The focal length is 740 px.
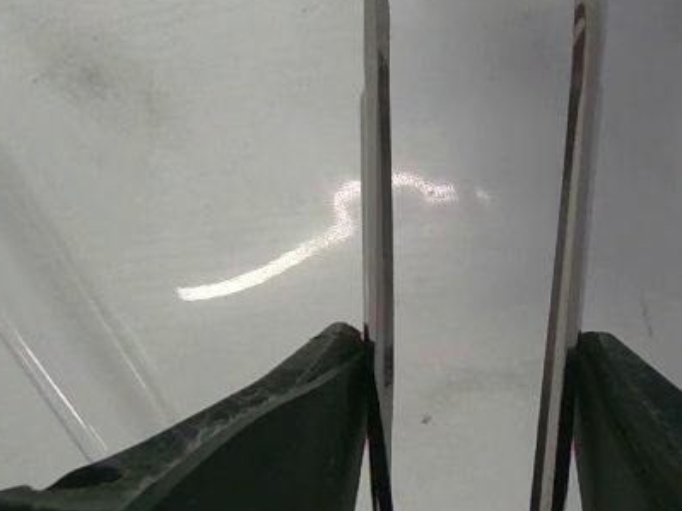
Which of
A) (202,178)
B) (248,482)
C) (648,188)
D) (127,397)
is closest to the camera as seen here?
(248,482)

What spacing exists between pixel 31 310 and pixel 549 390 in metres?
0.17

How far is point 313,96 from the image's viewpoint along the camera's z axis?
215 mm

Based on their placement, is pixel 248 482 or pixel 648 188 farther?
pixel 648 188

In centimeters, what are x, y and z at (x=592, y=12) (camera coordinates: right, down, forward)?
(6.8, -6.6, 19.1)

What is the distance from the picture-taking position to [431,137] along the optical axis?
8.42 inches

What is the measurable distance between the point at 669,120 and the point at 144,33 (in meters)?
0.15

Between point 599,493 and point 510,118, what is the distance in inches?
4.94

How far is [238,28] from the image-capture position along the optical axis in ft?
0.69

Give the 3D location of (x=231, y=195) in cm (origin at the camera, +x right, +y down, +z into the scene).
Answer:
(-3.2, -1.8, 23.3)

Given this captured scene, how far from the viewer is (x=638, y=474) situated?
8.2 centimetres

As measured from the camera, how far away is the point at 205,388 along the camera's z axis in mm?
266

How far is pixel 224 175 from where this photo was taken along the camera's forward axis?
230mm

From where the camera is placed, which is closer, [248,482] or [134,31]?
[248,482]

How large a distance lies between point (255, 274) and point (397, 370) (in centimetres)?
5.6

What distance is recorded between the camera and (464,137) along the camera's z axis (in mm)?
212

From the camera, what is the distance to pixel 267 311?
0.25m

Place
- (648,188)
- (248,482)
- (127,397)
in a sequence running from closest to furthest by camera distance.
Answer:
1. (248,482)
2. (648,188)
3. (127,397)

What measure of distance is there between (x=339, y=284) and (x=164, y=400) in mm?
78

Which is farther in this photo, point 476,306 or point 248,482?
point 476,306

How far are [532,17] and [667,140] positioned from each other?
0.176 feet

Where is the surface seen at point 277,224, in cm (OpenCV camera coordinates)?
(-1.8, -1.0, 23.4)

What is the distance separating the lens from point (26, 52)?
22.4 centimetres
